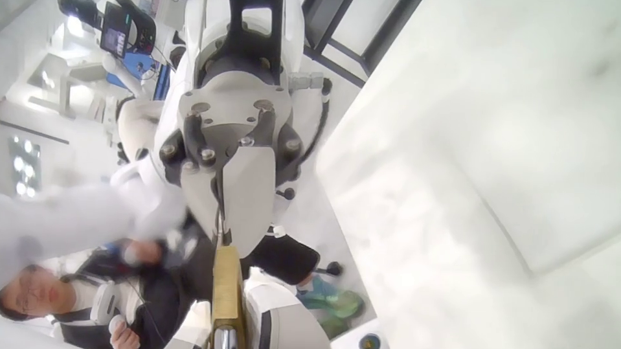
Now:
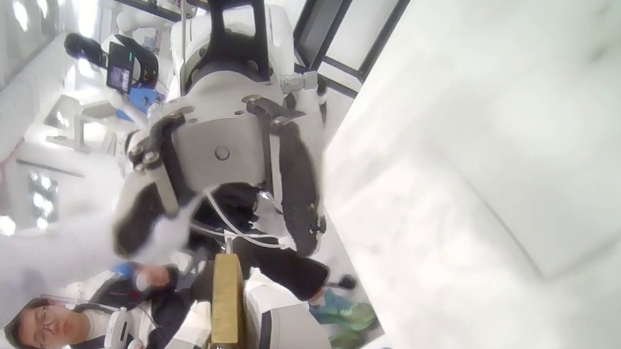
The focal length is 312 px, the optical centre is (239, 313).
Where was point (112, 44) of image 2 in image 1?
[108, 4]
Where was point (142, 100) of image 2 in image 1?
[136, 66]
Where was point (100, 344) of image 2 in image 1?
[86, 316]
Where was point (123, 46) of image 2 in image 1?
[120, 8]
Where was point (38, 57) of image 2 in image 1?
[26, 12]
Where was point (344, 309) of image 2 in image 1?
[330, 296]
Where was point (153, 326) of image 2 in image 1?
[141, 302]
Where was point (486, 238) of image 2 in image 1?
[480, 233]
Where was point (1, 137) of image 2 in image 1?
out of view
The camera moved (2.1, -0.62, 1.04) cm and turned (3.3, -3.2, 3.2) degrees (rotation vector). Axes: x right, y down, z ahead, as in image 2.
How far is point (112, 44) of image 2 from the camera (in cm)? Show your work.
Match in image 1: (108, 4)
Lens distortion: too large to triangulate
Depth ≈ 180.3 cm
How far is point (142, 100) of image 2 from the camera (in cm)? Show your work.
Match in image 1: (136, 66)
Lens distortion: too large to triangulate
Depth ≈ 214.0 cm
